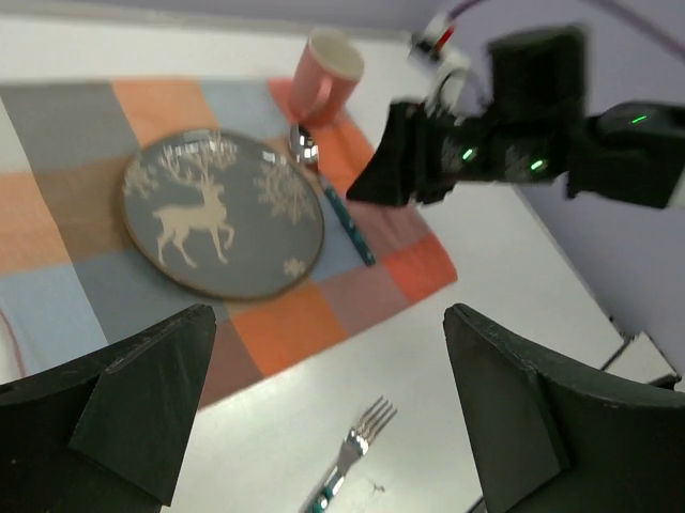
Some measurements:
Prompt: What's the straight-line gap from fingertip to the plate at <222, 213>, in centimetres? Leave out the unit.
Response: 33.5

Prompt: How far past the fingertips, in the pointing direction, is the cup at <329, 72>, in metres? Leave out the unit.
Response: 0.420

